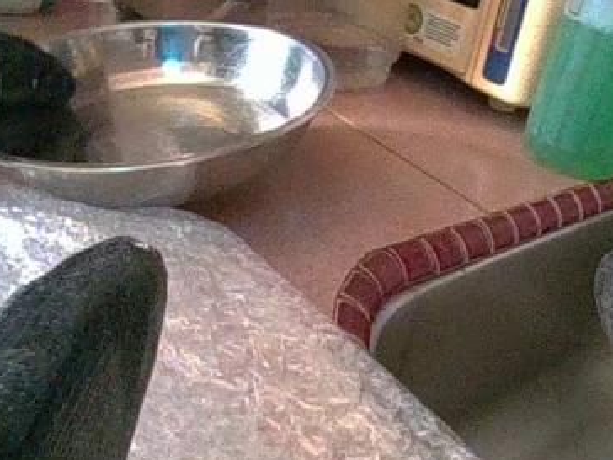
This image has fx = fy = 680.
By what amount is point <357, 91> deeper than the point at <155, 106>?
Around 9.5 cm, I think.
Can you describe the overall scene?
A shiny round metal pan sits on a reddish-brown tiled counter beside a sunken metal basin with dark red edging. Clear, wrinkled plastic-like material covers the lower left, where a dark gripper finger reaches in. At the back are a cream-coloured appliance and a container of green liquid.
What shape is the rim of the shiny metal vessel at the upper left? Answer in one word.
Round
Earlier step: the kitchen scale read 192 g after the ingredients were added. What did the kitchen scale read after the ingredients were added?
192 g
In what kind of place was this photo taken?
A kitchen, at a counter
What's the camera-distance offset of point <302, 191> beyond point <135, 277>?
22.4 cm more distance.
